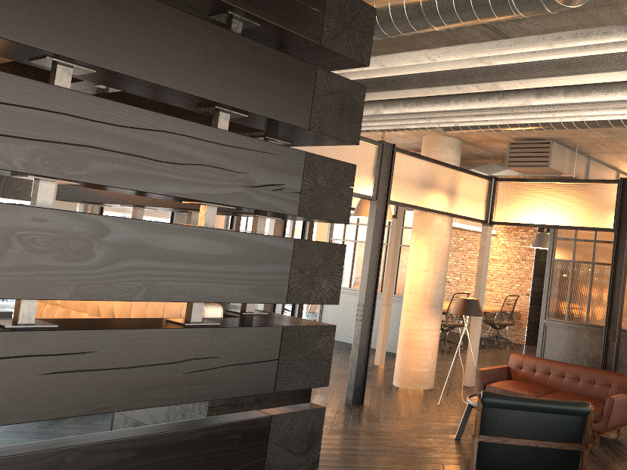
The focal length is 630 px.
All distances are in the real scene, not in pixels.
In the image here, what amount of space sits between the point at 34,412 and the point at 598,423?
4605mm

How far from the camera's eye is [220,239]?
2.74 metres

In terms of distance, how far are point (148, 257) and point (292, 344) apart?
2.43 feet

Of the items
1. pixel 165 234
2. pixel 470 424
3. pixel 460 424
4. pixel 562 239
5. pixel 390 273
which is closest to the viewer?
pixel 165 234

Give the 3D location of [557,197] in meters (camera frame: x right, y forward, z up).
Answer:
(2.84, 7.22, 0.46)

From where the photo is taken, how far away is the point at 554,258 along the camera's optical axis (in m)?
8.29

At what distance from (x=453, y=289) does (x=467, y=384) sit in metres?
6.53

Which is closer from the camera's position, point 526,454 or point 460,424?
point 526,454

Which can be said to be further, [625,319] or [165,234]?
[625,319]

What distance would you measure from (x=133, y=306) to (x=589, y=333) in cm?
615

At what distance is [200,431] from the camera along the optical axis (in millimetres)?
2742

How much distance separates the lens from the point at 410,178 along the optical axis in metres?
7.07

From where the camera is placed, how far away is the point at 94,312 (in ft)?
12.5

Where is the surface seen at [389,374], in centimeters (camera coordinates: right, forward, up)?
(98, 852, -186)

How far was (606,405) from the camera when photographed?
5281 millimetres

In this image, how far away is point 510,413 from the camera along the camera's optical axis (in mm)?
3708

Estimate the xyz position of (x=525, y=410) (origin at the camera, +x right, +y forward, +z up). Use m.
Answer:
(1.22, 3.62, -1.07)

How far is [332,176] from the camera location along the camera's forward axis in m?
3.06

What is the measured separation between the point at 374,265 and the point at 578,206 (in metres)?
2.50

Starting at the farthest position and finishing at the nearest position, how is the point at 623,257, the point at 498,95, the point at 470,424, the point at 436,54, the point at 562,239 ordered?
the point at 562,239
the point at 623,257
the point at 470,424
the point at 498,95
the point at 436,54

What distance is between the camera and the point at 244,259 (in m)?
2.81

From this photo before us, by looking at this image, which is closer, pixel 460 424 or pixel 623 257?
pixel 460 424

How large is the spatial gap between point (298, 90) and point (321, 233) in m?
13.5
